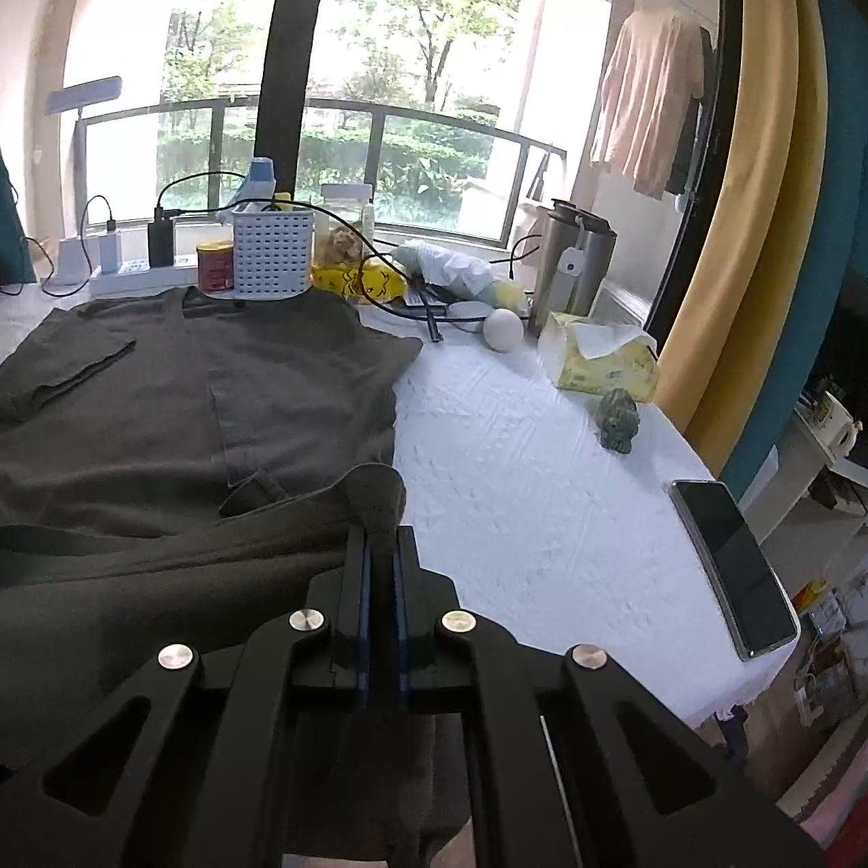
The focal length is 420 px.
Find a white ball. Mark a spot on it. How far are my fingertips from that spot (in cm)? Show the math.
Where the fingertips would meet: pixel (380, 547), depth ~ 12.9 cm
White ball: pixel (502, 330), depth ~ 40.8 cm
Forward = object depth - fingertip depth = 40.8 - 12.9 = 27.9 cm
Right of the fingertips ~ 12.6 cm
Down from the fingertips ~ -14.0 cm
Total distance = sqrt(forward**2 + right**2 + down**2) = sqrt(27.9**2 + 12.6**2 + (-14.0)**2) = 33.7 cm
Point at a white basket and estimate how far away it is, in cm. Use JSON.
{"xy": [270, 240], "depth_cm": 42.9}
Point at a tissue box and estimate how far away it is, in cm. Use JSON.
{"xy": [589, 357], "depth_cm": 34.4}
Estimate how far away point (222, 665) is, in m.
0.066
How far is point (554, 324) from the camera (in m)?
0.394
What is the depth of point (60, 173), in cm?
120.6
